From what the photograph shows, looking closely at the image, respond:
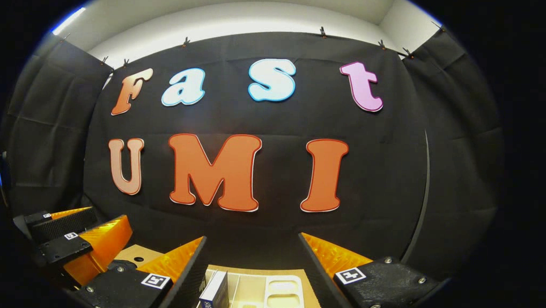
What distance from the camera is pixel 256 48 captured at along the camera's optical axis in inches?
25.21

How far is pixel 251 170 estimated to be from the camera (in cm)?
56.1

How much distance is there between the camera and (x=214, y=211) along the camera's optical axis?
0.567 metres

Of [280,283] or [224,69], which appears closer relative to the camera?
[280,283]

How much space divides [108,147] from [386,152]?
1.278m

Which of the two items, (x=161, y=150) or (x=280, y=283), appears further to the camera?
(x=161, y=150)

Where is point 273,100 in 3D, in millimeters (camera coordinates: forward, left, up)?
(589, -7, 217)

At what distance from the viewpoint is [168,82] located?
0.628m

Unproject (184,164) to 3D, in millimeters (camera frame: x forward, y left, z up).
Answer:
(556, 316, -40)

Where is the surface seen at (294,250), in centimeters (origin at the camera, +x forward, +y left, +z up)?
(58.7, -10.2, -43.4)

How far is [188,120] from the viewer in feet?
1.919

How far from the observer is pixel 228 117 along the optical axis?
1.909 feet

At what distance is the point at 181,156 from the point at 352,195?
0.648 m

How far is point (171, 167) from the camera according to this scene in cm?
56.3

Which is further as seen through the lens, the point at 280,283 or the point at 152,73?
the point at 152,73

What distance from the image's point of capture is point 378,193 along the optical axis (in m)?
0.580

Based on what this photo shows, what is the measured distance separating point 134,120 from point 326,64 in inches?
35.25

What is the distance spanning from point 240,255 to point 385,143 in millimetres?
782

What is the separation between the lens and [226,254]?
1.926 feet

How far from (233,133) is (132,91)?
25.48 inches

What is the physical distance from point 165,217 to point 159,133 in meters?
0.404
